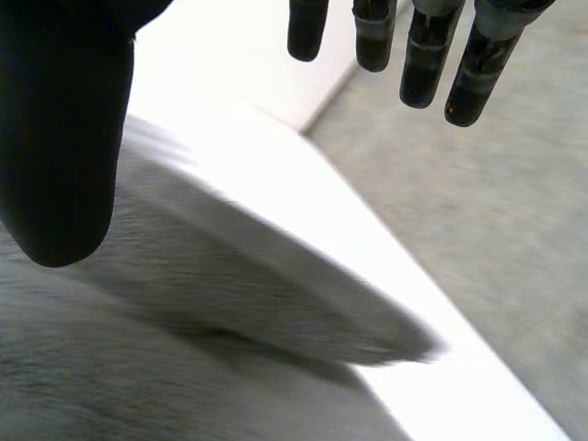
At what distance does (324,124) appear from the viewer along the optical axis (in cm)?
85.0

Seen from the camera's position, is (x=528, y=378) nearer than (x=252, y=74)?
Yes

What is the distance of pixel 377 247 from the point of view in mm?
582

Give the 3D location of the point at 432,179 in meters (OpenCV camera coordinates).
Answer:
(0.228, -0.067, 0.665)

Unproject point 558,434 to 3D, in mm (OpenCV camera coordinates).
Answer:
(307, 248, 469)

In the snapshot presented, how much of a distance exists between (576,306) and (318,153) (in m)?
0.495

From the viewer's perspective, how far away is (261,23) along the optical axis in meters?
0.651

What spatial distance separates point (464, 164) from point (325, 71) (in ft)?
1.067

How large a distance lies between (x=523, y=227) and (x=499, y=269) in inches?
2.66

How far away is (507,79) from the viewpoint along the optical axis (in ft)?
2.011

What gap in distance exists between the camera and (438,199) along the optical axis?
65.1 cm

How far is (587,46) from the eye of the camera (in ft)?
1.800

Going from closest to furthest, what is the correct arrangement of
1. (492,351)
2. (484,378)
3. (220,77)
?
(484,378)
(492,351)
(220,77)

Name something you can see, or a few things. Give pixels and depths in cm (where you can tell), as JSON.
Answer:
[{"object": "grey towel", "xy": [174, 382]}, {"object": "white table", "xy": [277, 155], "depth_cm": 61.2}]

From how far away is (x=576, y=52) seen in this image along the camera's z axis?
0.556 m

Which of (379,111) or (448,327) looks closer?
(448,327)

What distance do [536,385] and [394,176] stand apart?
37.4cm

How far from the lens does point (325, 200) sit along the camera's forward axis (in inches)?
23.48
